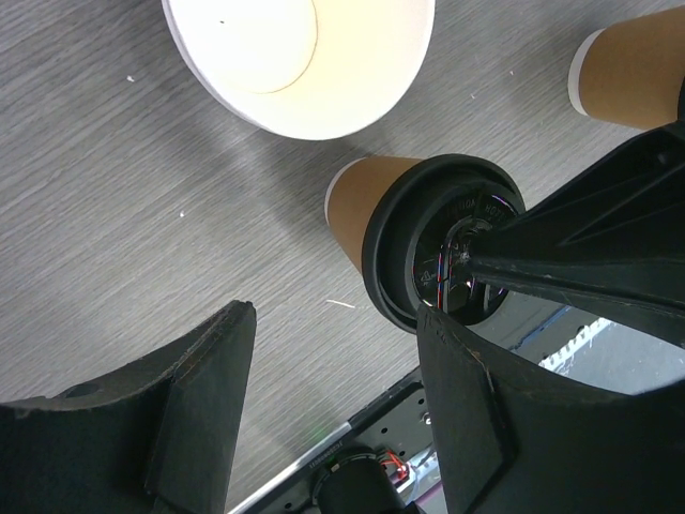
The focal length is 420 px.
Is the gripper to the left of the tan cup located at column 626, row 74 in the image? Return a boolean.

True

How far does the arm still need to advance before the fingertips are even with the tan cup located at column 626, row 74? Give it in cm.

About 16.9 cm, forward only.

